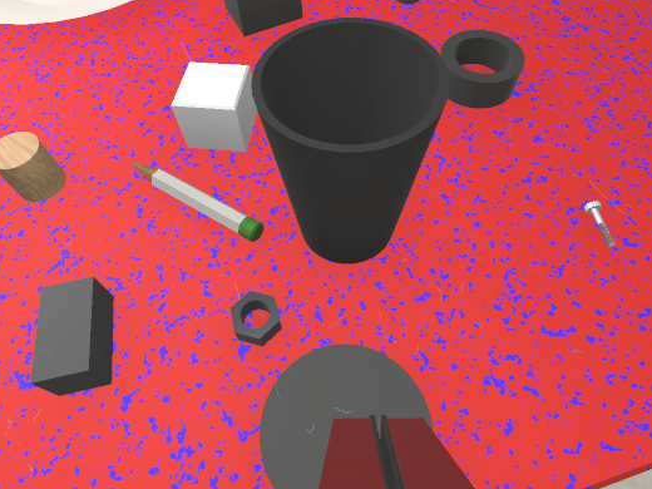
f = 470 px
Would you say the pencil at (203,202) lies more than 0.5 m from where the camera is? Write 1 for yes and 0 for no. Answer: 0
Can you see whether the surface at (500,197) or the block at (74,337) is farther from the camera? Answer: the surface at (500,197)
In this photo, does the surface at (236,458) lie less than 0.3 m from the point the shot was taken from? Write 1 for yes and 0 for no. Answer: 1
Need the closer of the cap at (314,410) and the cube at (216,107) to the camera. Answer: the cap
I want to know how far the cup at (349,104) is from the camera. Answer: 0.198 m
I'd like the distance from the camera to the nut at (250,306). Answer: 0.206 m
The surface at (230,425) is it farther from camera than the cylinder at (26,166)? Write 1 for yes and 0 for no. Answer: 0
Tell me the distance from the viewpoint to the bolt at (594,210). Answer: 0.226 m
